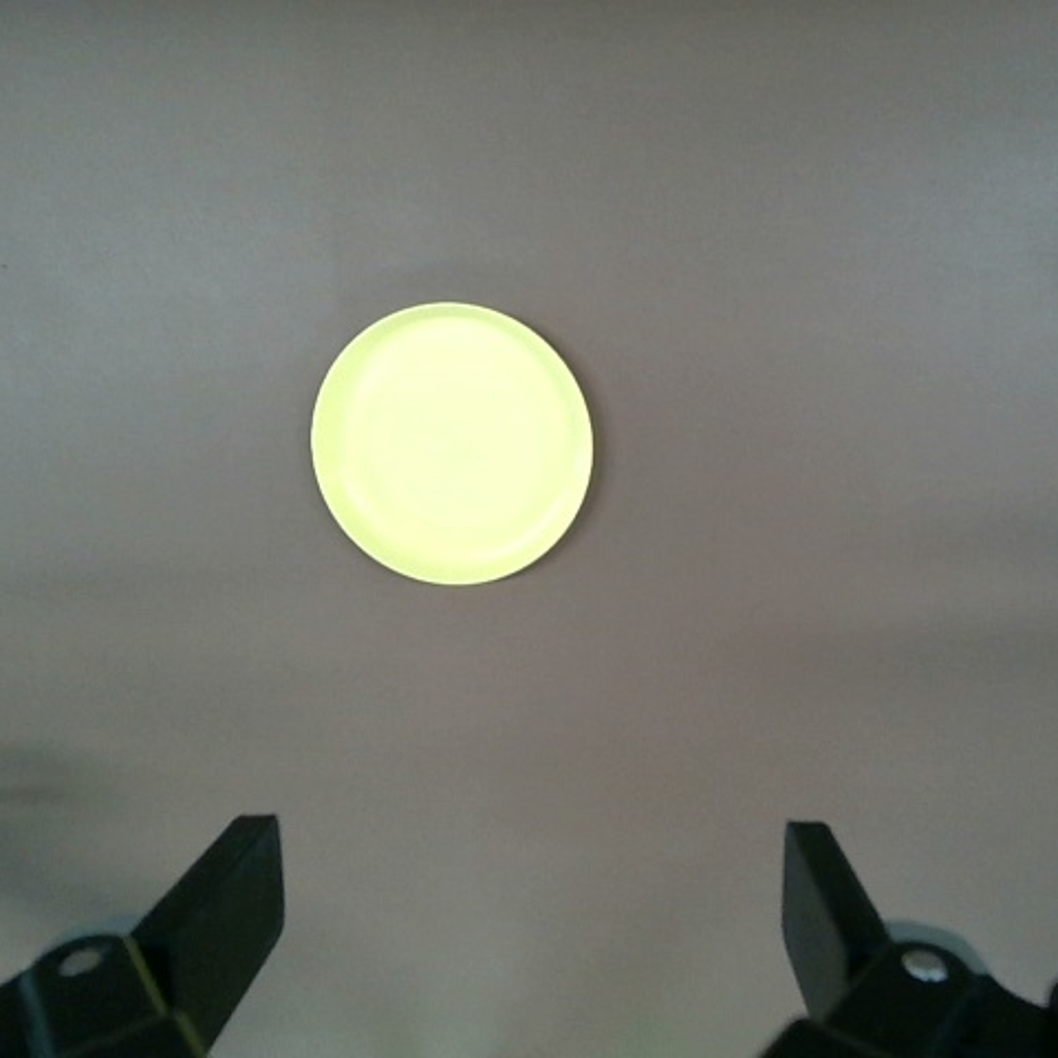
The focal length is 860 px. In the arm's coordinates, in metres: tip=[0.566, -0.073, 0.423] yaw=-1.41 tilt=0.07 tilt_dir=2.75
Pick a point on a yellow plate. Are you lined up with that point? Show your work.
Yellow plate: at (452, 430)
Spot straight below the gripper: (599, 510)
Offset right in the image ≈ -0.096 m
Offset up in the image ≈ 0.055 m
Image right, in the arm's axes = (cos(yaw), sin(yaw)) = (cos(-1.41), sin(-1.41)) = (0.160, -0.987)
Image up, in the arm's axes = (-sin(yaw), cos(yaw)) = (0.987, 0.160)
Move = offset right × image right + offset up × image up = -0.096 × (0.160, -0.987) + 0.055 × (0.987, 0.160) = (0.039, 0.104) m
New position = tip + move = (0.566, -0.073) + (0.039, 0.104) = (0.605, 0.031) m
Length of the move = √(0.039² + 0.104²) = 0.111 m
Lined up (within 0.02 m)? 0.111 ≥ 0.02, so no
